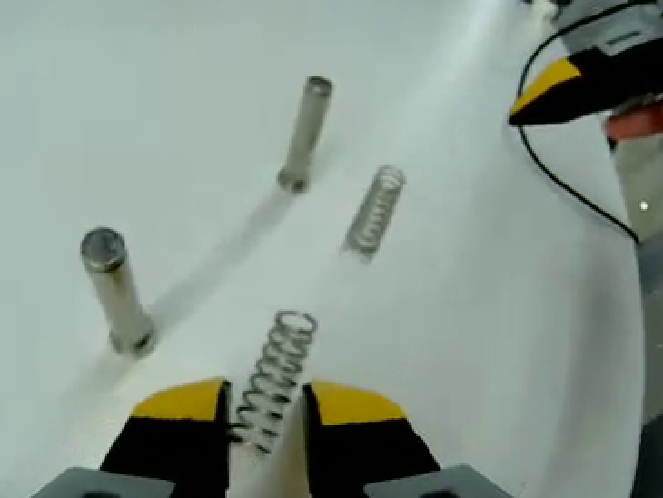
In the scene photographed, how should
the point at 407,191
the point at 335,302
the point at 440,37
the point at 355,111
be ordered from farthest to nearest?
the point at 440,37, the point at 355,111, the point at 407,191, the point at 335,302

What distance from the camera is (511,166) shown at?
26.8cm

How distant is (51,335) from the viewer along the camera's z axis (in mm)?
111

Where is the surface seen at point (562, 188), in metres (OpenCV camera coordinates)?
(0.193, -0.042, 0.275)

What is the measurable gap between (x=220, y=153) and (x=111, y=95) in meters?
0.087

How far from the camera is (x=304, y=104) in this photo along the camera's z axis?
15.1 centimetres

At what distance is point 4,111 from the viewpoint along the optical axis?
0.525 feet

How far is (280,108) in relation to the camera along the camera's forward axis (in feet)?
0.749

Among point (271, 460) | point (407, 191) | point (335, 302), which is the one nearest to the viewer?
point (271, 460)

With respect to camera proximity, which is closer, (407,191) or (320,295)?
(320,295)

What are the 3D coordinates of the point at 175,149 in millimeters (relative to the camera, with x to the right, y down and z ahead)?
(-80, -50, 182)

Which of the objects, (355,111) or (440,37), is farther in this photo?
(440,37)

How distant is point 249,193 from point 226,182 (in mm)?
13

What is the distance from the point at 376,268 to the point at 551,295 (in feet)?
0.370

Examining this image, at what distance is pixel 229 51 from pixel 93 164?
0.500ft

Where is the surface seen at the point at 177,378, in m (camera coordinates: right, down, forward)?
(-0.051, 0.046, 0.120)

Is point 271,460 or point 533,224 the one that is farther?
point 533,224

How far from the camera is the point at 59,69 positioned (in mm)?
195

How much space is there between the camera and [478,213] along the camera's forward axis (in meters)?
0.220

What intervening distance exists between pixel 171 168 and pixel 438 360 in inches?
5.99

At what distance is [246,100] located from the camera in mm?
223

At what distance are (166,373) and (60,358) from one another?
3.9 cm

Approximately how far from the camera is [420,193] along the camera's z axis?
0.215 metres
